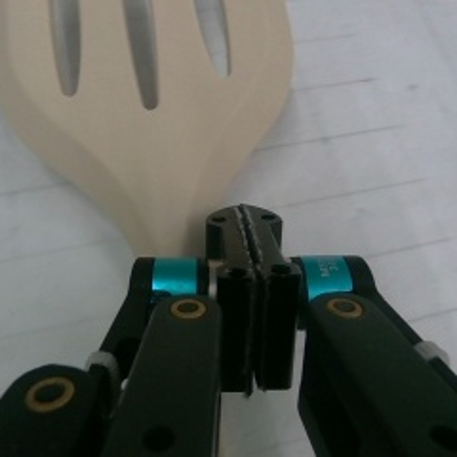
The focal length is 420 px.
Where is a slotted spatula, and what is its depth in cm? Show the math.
Location: (153, 160)
Opposite edges: (12, 127), (269, 127)
Size in pixels = 269 - 12 = 257 px
Physical size ≈ 5.8 cm
Distance = focal length · physical size / size in pixels = 420 · 5.8 / 257 = 9.5 cm
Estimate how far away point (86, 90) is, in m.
0.09
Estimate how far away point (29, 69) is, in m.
0.09
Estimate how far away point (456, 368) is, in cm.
10.3
